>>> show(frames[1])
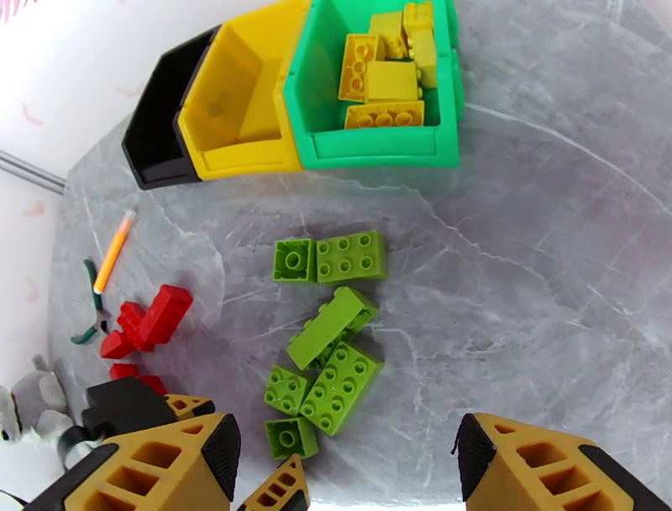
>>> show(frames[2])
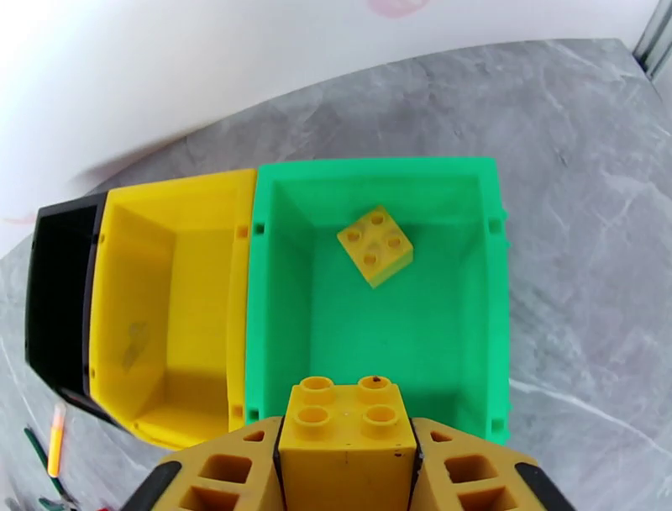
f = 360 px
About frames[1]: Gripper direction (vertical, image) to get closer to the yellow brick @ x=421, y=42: up.
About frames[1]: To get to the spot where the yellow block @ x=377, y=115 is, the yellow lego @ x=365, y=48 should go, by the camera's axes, 0.8 cm right, 6.8 cm down and 0.2 cm back.
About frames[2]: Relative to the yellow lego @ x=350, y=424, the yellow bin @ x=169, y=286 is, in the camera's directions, 14.1 cm left, 1.8 cm up and 17.8 cm forward.
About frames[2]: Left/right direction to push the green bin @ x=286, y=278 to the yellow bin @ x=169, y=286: left.
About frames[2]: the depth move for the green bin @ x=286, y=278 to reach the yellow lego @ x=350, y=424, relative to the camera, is closer
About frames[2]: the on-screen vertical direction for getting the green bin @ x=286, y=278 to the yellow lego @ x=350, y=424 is down
